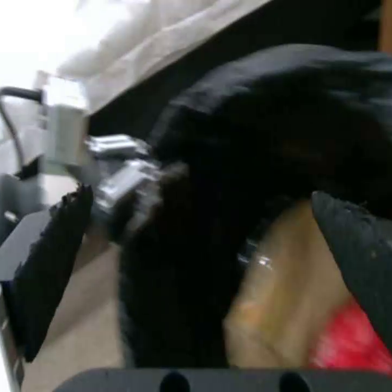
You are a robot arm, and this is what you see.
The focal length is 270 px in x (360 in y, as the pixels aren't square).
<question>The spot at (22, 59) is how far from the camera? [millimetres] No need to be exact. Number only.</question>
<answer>382</answer>
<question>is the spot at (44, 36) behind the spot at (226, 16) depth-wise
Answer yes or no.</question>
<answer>no</answer>
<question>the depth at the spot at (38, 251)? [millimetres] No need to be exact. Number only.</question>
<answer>77</answer>
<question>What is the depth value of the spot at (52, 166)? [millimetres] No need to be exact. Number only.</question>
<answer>202</answer>
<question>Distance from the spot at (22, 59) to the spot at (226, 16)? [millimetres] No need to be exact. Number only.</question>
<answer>357</answer>
